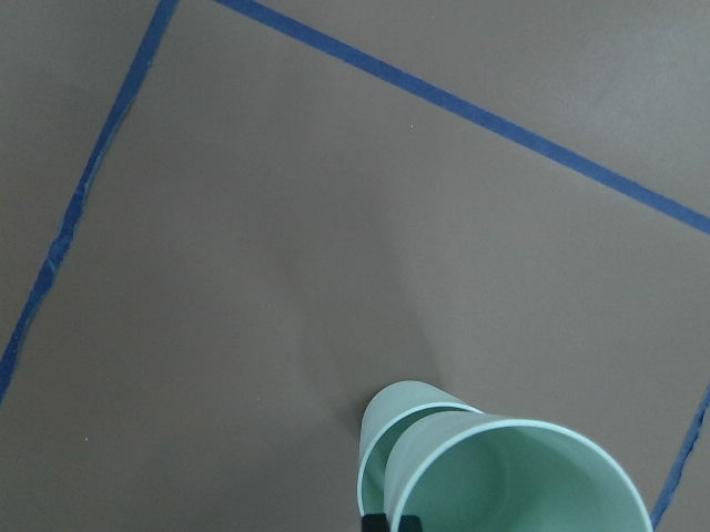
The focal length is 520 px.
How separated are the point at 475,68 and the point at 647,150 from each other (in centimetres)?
11.6

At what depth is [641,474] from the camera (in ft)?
1.044

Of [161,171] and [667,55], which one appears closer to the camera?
[161,171]

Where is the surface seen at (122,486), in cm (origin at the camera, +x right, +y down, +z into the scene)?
(-13.2, 12.3, 29.3)

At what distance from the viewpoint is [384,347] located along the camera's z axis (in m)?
0.303

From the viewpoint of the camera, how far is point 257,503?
0.982 feet

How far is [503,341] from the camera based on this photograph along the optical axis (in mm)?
308

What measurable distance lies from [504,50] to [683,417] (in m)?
0.250

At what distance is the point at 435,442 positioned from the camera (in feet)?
0.649

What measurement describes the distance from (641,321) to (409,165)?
6.75 inches

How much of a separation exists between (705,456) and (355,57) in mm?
325

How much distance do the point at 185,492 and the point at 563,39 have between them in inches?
13.56

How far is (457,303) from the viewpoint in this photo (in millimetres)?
305

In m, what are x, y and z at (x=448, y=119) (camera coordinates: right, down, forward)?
(0.054, -0.088, 0.301)

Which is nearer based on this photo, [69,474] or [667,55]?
[69,474]

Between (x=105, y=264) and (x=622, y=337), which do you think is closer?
(x=105, y=264)

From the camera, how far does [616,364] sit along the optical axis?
31.5 centimetres

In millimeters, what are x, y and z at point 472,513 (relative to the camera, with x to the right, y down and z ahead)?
(58, 122, 256)

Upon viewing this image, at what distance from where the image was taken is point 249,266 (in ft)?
0.967

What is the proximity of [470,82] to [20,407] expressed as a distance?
0.316 m

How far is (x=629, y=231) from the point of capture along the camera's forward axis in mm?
313
